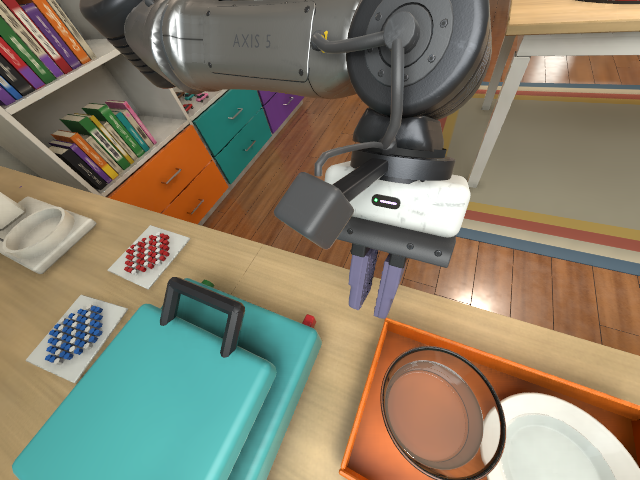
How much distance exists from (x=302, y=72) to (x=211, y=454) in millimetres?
282

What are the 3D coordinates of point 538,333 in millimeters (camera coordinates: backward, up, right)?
(-283, -100, 233)

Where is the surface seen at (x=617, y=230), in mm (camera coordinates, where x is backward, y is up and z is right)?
(-1127, 40, 1267)

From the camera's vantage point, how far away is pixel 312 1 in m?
0.166

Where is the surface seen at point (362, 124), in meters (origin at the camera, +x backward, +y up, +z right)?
(-0.165, 0.072, 0.027)

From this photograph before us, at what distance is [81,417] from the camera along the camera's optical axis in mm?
227

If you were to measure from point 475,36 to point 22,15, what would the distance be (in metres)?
1.265

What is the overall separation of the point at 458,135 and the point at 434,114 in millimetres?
1790

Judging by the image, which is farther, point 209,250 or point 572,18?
point 572,18

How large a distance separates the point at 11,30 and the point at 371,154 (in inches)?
47.91

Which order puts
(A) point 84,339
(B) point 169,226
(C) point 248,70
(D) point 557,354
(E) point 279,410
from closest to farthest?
(C) point 248,70
(E) point 279,410
(D) point 557,354
(A) point 84,339
(B) point 169,226

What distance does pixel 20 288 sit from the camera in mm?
446

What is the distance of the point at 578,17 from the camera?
78.2 cm

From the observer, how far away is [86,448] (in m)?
0.212

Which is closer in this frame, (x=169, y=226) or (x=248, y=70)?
(x=248, y=70)

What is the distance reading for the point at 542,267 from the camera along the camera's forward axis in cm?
109.0

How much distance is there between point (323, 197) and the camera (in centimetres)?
10.6

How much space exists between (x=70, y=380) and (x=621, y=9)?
1522mm

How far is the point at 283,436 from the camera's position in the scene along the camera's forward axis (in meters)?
0.257

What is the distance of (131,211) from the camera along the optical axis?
0.520 metres

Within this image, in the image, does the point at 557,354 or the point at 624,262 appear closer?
the point at 557,354

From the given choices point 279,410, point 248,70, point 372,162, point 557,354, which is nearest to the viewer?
point 372,162

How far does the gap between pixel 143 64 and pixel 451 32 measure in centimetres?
33.7
